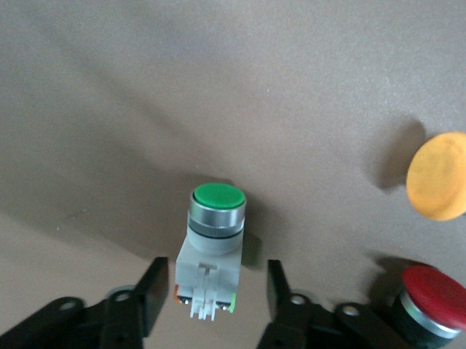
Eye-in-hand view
How long is the green-capped button physically?
[A] 2.4 cm [B] 6.7 cm [C] 4.0 cm
[B]
For a 5 cm opening, is the green-capped button narrow enough?
[A] Yes [B] No
[A]
